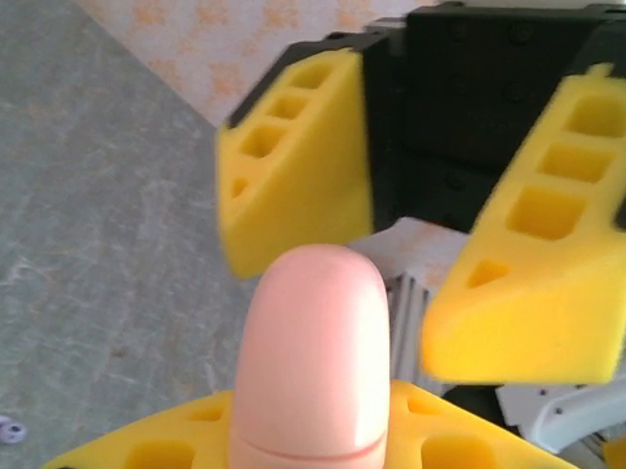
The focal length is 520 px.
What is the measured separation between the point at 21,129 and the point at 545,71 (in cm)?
47.9

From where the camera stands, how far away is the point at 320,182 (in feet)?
0.437

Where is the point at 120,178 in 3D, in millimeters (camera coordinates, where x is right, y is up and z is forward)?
(-196, 57, 517)

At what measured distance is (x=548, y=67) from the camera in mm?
126

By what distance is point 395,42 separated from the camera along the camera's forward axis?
15.5cm

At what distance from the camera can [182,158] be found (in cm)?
60.2

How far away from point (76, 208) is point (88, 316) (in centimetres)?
10.9

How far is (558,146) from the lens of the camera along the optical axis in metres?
0.095

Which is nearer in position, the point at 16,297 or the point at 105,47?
the point at 16,297

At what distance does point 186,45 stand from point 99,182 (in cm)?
29.2

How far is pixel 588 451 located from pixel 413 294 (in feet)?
1.257

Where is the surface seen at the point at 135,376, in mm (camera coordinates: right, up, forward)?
(-141, -113, 407)

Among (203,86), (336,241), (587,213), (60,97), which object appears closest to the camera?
(587,213)

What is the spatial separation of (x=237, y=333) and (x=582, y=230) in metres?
0.447

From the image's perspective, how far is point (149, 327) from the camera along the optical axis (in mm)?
440

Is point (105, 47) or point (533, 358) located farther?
point (105, 47)

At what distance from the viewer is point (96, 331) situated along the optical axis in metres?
0.406

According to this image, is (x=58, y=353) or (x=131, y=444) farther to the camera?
(x=58, y=353)

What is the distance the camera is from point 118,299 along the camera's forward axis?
0.436m

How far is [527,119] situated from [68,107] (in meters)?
0.509

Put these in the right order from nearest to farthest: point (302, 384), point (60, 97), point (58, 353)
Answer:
point (302, 384), point (58, 353), point (60, 97)

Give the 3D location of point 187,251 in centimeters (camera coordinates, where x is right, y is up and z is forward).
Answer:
(-12.8, -1.7, 52.1)

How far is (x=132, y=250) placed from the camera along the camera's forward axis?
1.561ft
